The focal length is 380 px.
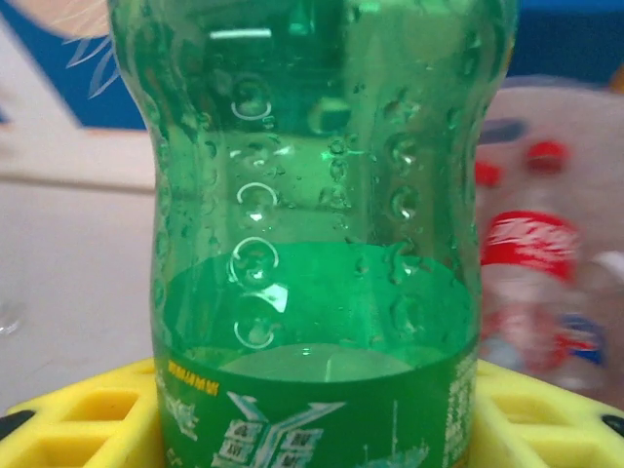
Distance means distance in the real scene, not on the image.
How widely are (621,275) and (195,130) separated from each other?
373 millimetres

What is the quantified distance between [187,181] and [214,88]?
0.016m

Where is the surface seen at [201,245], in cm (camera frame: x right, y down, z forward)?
(-1.8, 0.2, 6.4)

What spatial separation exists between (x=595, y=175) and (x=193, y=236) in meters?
0.373

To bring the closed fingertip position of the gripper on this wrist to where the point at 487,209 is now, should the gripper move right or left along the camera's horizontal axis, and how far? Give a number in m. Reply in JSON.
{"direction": "right", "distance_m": 0.163}

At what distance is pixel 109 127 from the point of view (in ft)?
1.873

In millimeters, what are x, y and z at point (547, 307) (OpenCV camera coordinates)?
(175, 54, 279)

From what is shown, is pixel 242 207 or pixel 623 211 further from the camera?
pixel 623 211

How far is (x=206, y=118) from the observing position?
64 millimetres

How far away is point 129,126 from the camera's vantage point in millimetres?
564

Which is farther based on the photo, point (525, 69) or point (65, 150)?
point (65, 150)

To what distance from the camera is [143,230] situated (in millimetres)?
627

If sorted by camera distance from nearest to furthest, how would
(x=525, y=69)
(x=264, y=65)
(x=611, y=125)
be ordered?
(x=264, y=65), (x=611, y=125), (x=525, y=69)

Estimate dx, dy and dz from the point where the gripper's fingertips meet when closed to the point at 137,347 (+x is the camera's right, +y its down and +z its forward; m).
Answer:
(-0.233, 0.119, 0.419)

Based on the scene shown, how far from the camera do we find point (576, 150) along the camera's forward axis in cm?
31.9

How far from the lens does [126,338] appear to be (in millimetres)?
522

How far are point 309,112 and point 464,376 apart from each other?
5.0 centimetres

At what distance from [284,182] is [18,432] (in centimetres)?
5.3

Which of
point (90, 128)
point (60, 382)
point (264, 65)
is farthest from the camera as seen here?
point (90, 128)

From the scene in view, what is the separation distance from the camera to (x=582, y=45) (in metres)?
0.364

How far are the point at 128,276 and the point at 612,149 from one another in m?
0.601

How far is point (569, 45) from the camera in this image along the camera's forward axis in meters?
0.366

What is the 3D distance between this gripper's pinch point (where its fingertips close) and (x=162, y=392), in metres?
0.042

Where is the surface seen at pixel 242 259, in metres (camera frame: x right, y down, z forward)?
(-0.011, 0.004, 0.062)

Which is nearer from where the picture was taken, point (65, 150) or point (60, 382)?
point (60, 382)

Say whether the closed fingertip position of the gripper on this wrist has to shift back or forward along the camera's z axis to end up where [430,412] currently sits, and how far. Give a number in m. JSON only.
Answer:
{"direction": "back", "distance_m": 0.039}

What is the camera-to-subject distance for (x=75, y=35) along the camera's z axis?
451 mm
